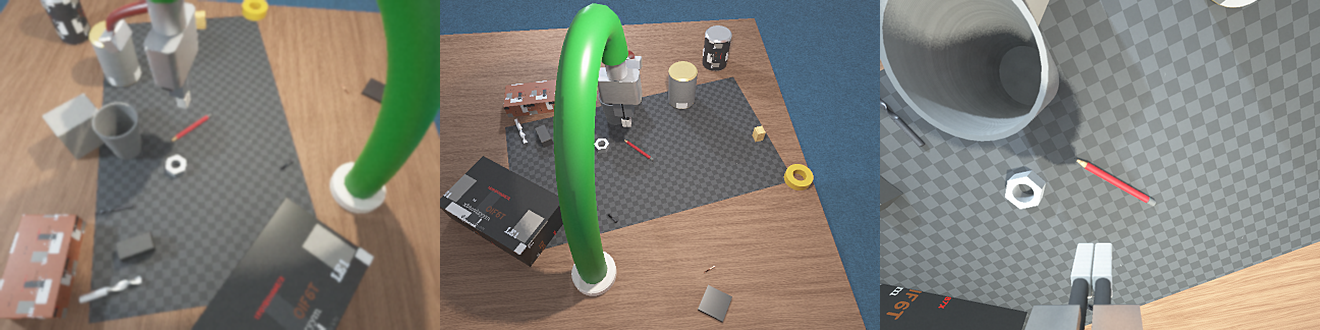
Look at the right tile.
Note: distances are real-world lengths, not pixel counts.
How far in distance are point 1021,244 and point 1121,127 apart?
0.589 feet

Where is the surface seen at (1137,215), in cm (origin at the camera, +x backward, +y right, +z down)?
(-22.4, 4.4, 5.9)

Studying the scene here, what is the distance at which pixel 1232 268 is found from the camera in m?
0.253

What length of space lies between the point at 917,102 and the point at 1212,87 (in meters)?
0.212

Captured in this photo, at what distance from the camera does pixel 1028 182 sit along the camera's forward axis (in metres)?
0.191

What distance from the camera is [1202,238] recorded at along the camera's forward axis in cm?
23.6

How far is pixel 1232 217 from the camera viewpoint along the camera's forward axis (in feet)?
0.740

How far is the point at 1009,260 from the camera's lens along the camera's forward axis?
0.802 ft

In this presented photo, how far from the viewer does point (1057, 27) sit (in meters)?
0.164

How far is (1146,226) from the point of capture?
229 mm

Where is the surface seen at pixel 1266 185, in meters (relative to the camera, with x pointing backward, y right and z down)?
(-0.212, 0.190, 0.024)

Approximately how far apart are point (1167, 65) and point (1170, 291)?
11.19 inches

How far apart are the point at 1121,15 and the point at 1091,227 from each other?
0.680 ft

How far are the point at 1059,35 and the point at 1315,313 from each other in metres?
0.519

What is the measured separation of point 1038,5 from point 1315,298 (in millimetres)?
504

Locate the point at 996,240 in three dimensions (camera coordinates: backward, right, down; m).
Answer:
(-0.234, -0.120, 0.090)

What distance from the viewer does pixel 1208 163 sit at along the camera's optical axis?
20.3cm

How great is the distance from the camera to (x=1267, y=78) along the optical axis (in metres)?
0.175
